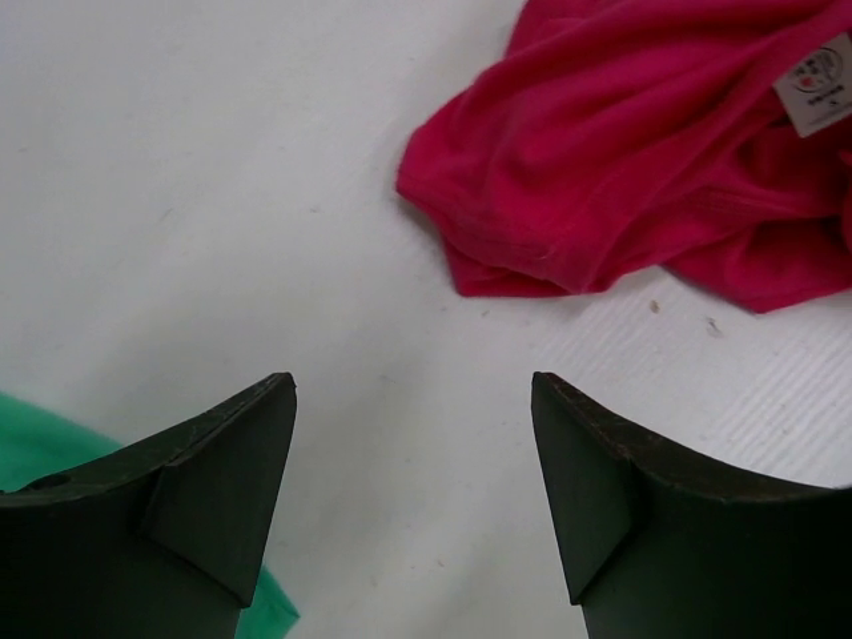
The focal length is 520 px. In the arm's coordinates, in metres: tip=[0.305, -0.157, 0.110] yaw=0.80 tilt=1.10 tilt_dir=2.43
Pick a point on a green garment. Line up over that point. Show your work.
Green garment: at (27, 438)
Going straight down, the gripper lands at: (442, 404)
Error right in the image: about -0.203 m
Error up in the image: about -0.015 m
Image right, in the arm's axes = (cos(yaw), sin(yaw)) = (cos(0.80), sin(0.80)) = (0.697, 0.717)
Image up, in the arm's axes = (-sin(yaw), cos(yaw)) = (-0.717, 0.697)
Move = error right * image right + error up * image up = -0.203 * (0.697, 0.717) + (-0.015) * (-0.717, 0.697) = (-0.131, -0.156) m
Goal = tip + move = (0.305, -0.157) + (-0.131, -0.156) = (0.174, -0.313) m
Length of the move = sqrt((-0.131)^2 + (-0.156)^2) = 0.204 m
Lined up already (within 0.02 m)? 0.204 >= 0.02, so no
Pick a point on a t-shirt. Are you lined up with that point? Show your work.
T-shirt: at (639, 173)
Going straight down, the gripper lands at: (442, 404)
Error right in the image: about 0.083 m
Error up in the image: about 0.084 m
Image right, in the arm's axes = (cos(yaw), sin(yaw)) = (cos(0.80), sin(0.80)) = (0.697, 0.717)
Image up, in the arm's axes = (-sin(yaw), cos(yaw)) = (-0.717, 0.697)
Move = error right * image right + error up * image up = 0.083 * (0.697, 0.717) + 0.084 * (-0.717, 0.697) = (-0.002, 0.118) m
Goal = tip + move = (0.305, -0.157) + (-0.002, 0.118) = (0.303, -0.039) m
Length of the move = sqrt((-0.002)^2 + 0.118^2) = 0.118 m
Lined up (within 0.02 m)? 0.118 >= 0.02, so no
